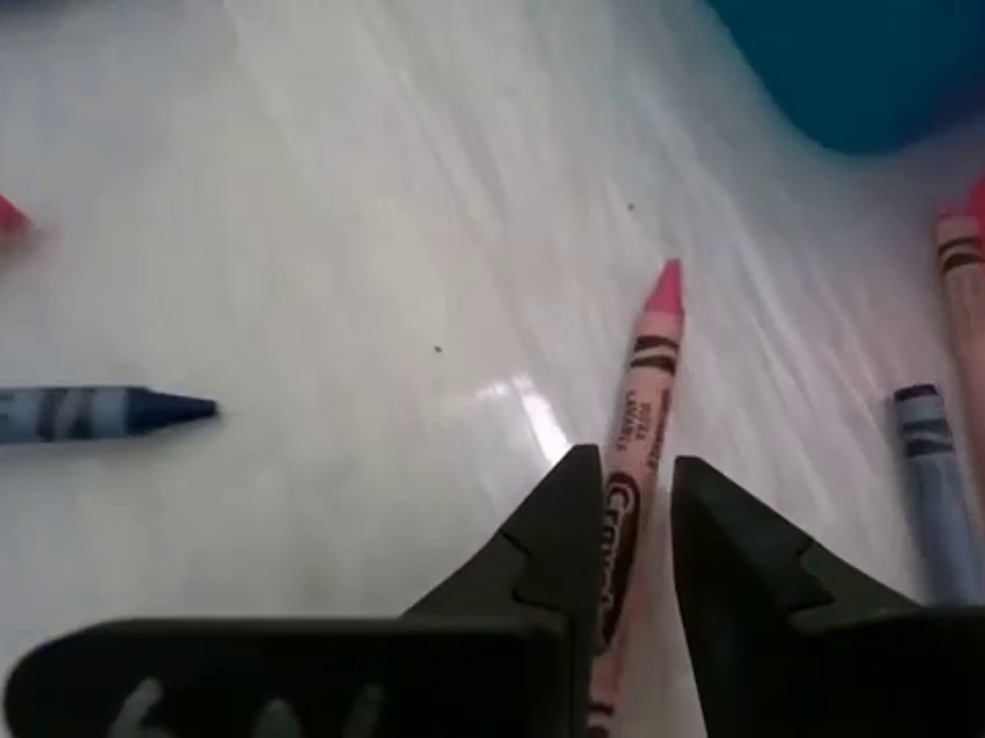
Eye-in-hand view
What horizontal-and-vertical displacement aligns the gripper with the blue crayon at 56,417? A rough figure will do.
It needs 85 mm left and 16 mm up.
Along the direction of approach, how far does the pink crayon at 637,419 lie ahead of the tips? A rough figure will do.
The pink crayon at 637,419: 11 mm.
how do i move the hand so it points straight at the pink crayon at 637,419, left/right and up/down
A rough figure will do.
Jog 2 mm right and 7 mm up.
